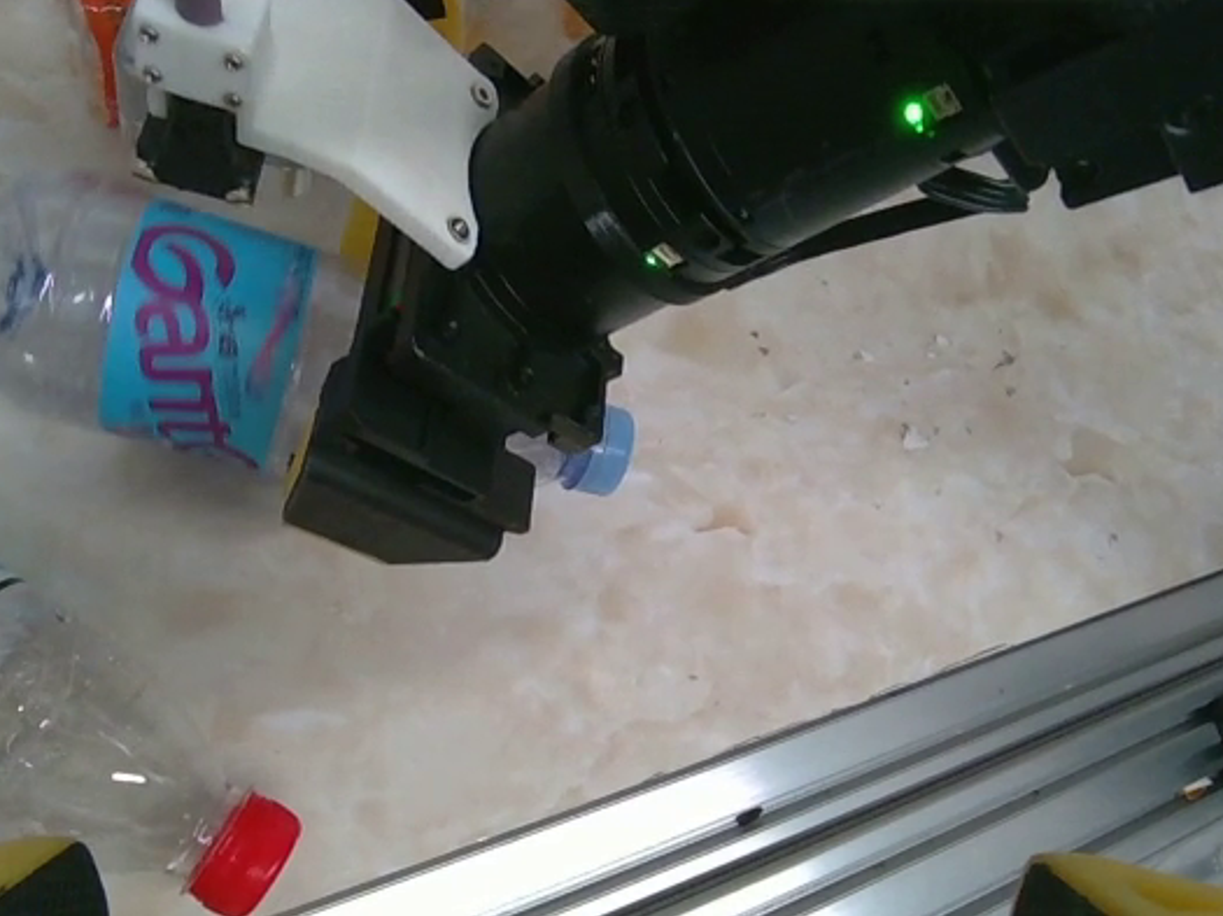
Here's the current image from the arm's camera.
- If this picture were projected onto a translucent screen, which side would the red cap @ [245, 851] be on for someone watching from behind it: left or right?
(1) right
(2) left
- (1)
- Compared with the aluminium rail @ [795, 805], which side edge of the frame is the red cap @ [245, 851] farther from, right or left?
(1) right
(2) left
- (1)
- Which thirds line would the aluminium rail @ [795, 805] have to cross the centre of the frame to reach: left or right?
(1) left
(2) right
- (1)
